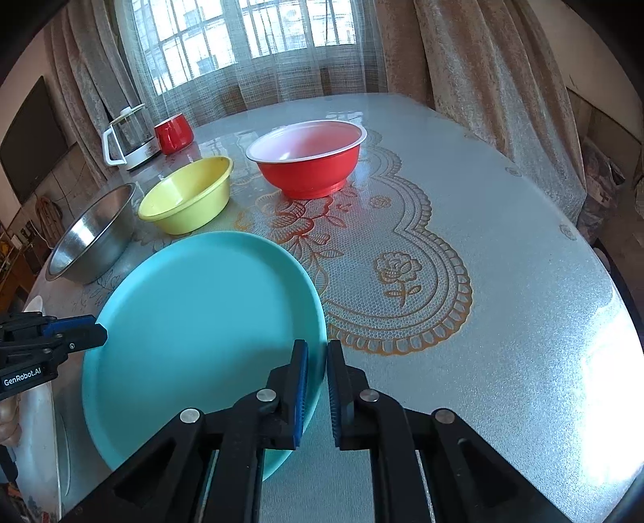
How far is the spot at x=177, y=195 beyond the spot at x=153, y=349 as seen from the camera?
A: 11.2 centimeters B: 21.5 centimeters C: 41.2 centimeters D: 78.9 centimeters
A

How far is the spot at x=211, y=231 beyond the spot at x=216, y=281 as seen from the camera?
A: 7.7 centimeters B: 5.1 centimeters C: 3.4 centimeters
B

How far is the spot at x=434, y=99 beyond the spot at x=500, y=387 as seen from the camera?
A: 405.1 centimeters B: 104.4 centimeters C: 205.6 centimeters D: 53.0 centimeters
D

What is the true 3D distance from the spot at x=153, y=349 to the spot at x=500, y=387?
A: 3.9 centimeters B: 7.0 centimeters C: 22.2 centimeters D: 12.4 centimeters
C

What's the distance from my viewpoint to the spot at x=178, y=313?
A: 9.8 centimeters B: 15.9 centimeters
B

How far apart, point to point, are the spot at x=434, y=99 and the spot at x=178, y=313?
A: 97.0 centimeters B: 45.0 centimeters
A

